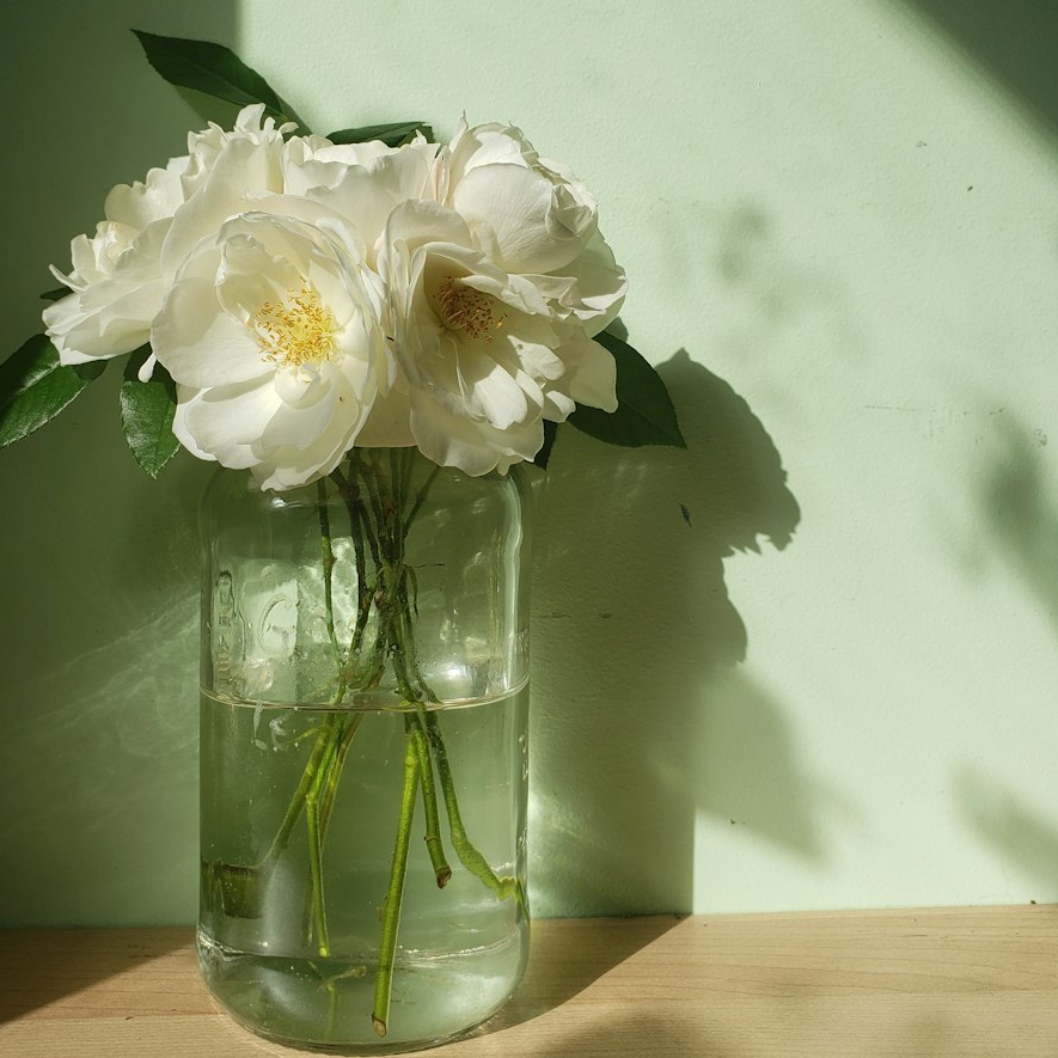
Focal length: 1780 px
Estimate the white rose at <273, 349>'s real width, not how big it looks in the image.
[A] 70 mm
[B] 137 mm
[A]
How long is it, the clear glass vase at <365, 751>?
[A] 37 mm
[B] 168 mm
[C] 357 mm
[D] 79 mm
[B]
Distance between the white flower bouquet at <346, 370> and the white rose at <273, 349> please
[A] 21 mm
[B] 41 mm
[A]
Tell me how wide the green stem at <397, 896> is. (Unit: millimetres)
4 mm
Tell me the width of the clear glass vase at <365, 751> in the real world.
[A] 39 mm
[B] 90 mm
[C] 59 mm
[B]
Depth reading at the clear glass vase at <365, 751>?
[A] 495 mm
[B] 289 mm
[A]
